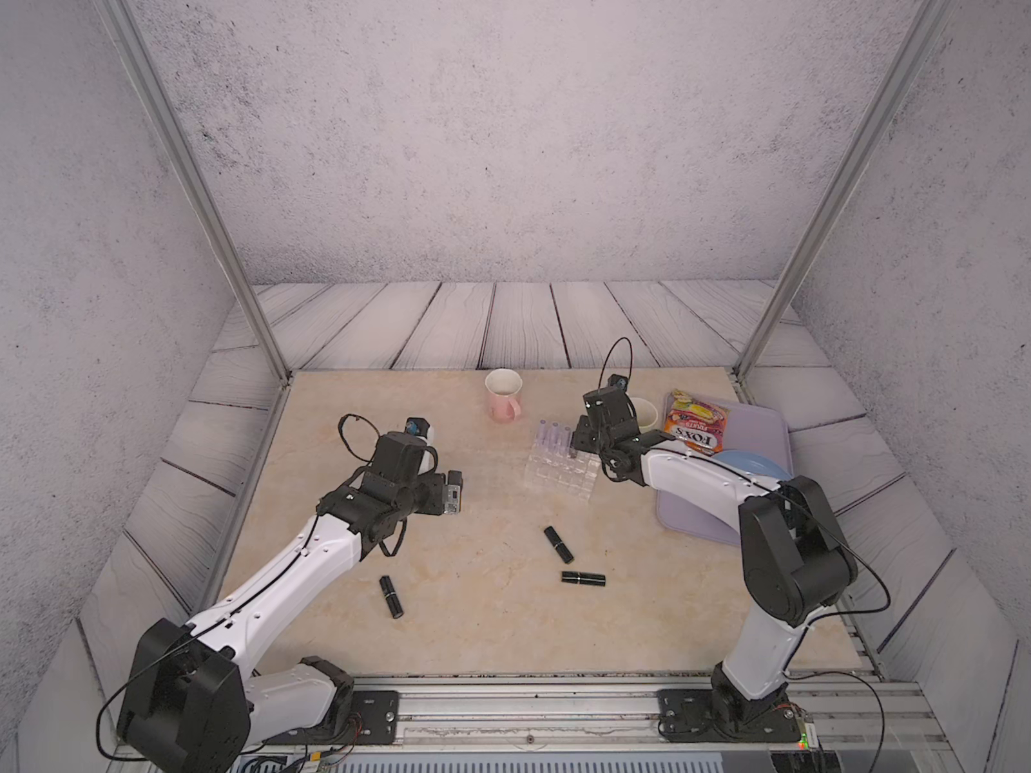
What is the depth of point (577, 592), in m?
0.873
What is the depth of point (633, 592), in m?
0.882
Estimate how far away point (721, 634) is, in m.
0.830
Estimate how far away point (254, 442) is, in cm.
114.5
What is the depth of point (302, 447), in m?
1.088
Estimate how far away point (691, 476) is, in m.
0.598
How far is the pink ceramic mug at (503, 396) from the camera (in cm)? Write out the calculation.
Opposite edges: (503, 367), (503, 424)
Physical size ≈ 12.8 cm
Size in the image = 424 - 367 = 57 px
Focal length ≈ 490 px
Depth = focal length × physical size / size in the image = 490 × 12.8 / 57 = 110.0 cm
